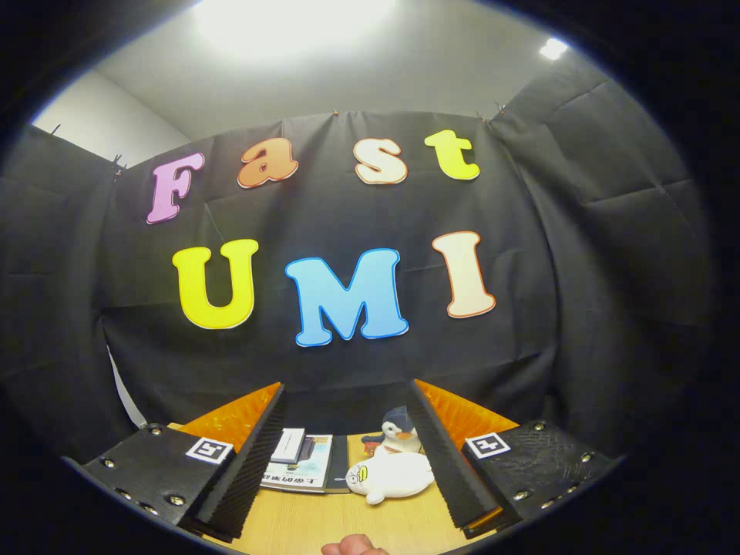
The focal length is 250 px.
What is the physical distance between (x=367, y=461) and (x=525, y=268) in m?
0.816

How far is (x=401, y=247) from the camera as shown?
2.637ft

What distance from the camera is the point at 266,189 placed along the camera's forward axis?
31.86 inches

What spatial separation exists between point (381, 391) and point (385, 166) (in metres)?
0.898

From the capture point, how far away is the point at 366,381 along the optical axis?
0.736 meters

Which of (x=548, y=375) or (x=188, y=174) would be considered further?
(x=188, y=174)

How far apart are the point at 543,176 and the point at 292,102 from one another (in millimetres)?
2132

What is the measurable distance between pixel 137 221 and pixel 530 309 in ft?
5.342

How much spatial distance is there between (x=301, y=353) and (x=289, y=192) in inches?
24.68

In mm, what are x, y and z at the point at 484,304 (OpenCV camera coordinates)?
(379, 96, 772)

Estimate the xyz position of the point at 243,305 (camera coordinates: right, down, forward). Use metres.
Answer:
(-0.408, 0.102, 0.739)

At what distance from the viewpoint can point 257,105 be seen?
1.668m

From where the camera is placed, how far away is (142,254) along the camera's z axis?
71.7 cm

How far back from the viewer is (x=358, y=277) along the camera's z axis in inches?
30.57

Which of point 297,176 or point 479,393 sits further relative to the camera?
point 297,176

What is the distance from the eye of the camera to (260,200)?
2.629ft

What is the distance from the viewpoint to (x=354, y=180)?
0.835m

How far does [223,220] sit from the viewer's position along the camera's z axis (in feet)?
2.553

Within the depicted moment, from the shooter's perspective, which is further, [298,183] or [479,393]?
[298,183]

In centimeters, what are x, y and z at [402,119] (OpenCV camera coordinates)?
(16.5, -81.1, 92.0)

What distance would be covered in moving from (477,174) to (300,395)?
44.60 inches
